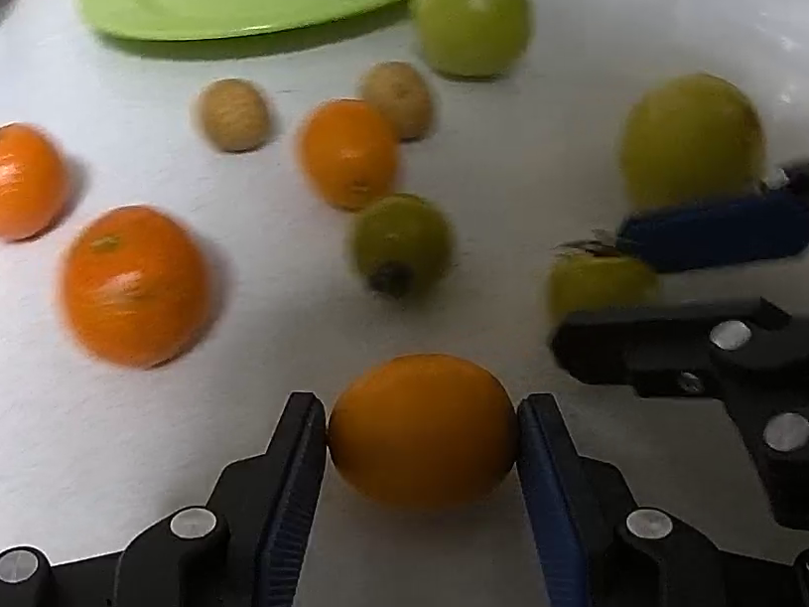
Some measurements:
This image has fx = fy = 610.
Work out the camera-relative left/right, up/down and forward/back move that takes the small green fruit seen at (402, 240) to the spot where the brown speckled fruit seen at (230, 110) is.
left by 60 mm, up by 46 mm and forward by 45 mm
The brown speckled fruit seen at (230, 110) stays where it is. Does the orange seen at (424, 429) need to be moved left or right to reach it?
left
If a person carried the brown speckled fruit seen at (230, 110) to the orange seen at (424, 429), would they be moving it farther from the camera or closer to the camera?
closer
If the gripper fingers can only open to 15 mm, is the small green fruit seen at (402, 240) too wide to fit between them?
yes
For the orange seen at (424, 429) to reach the brown speckled fruit seen at (230, 110), which vertical direction in the image does it need to move?
up
